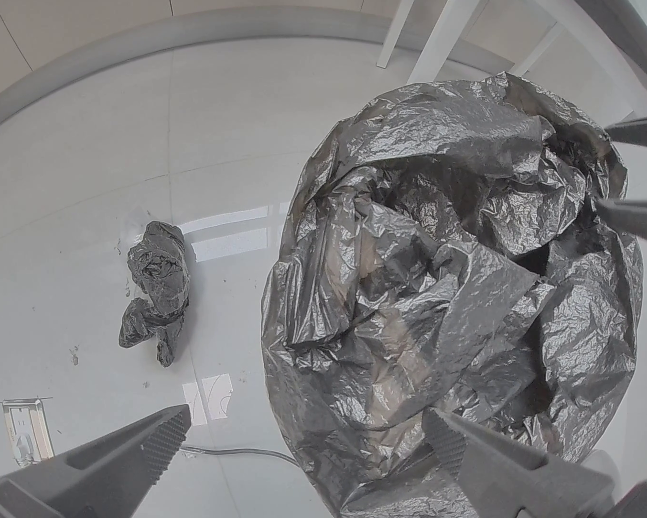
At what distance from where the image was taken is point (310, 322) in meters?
0.084

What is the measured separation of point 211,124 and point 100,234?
0.901 ft

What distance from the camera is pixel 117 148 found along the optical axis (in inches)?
13.86

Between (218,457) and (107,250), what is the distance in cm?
34.1

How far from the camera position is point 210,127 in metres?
0.404

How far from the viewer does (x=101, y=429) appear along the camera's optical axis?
208 mm

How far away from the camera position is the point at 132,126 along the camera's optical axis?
1.227 ft

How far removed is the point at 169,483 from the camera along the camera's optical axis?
0.679 feet

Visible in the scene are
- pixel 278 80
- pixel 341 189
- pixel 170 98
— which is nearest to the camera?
pixel 341 189

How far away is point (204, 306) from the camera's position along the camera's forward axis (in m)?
0.303

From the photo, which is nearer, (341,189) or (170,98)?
(341,189)

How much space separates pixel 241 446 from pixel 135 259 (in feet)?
0.871

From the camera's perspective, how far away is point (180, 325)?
0.260m

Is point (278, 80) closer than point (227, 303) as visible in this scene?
No

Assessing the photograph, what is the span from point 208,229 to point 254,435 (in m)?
0.295

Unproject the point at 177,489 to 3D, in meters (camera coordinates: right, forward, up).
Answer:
(-0.191, 0.207, -0.304)

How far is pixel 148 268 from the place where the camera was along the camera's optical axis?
0.224m

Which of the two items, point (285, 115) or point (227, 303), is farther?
point (285, 115)

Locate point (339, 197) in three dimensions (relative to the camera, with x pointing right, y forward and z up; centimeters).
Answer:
(0.6, 9.2, 2.3)

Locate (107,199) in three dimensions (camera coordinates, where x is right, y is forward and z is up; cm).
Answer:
(-35.4, 31.9, 11.0)

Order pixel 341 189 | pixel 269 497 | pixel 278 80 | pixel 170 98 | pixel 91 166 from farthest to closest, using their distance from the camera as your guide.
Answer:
pixel 278 80
pixel 170 98
pixel 91 166
pixel 269 497
pixel 341 189

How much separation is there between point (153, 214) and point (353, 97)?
473mm

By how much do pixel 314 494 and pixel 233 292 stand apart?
0.306 metres
